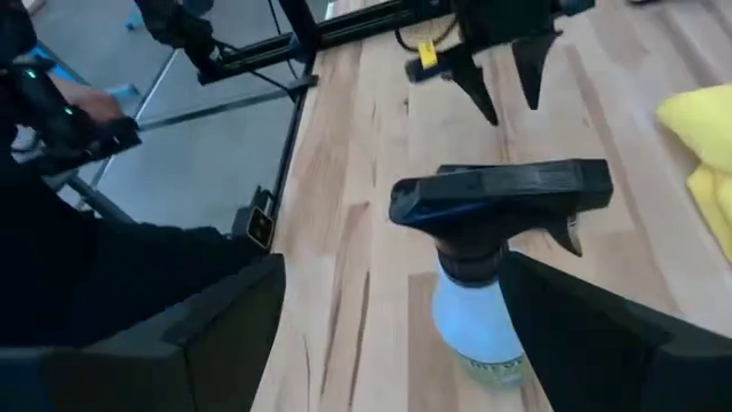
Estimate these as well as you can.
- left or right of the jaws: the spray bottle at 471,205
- right
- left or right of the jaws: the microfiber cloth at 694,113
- right
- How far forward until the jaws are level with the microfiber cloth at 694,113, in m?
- about 0.269 m
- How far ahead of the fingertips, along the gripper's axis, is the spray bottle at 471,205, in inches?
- about 1.4 in
